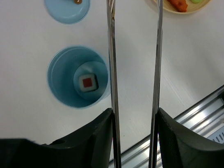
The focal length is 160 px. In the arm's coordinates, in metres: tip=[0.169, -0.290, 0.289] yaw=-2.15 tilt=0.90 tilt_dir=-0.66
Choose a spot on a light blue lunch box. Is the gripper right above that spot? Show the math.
Light blue lunch box: at (65, 74)
Where the gripper would land: (125, 100)
Offset right in the picture ≈ -0.132 m
Offset up in the picture ≈ 0.061 m
Picture right, in the arm's axes = (cos(yaw), sin(yaw)) = (cos(-2.15), sin(-2.15)) = (-0.547, -0.837)
Picture up, in the arm's axes = (-sin(yaw), cos(yaw)) = (0.837, -0.547)
Move = offset right * picture right + offset up * picture up = -0.132 * (-0.547, -0.837) + 0.061 * (0.837, -0.547) = (0.123, 0.077) m
Target = tip + move = (0.169, -0.290) + (0.123, 0.077) = (0.292, -0.213) m
Distance to move = sqrt(0.123^2 + 0.077^2) = 0.145 m
Lined up (within 0.02 m)? 0.145 >= 0.02, so no
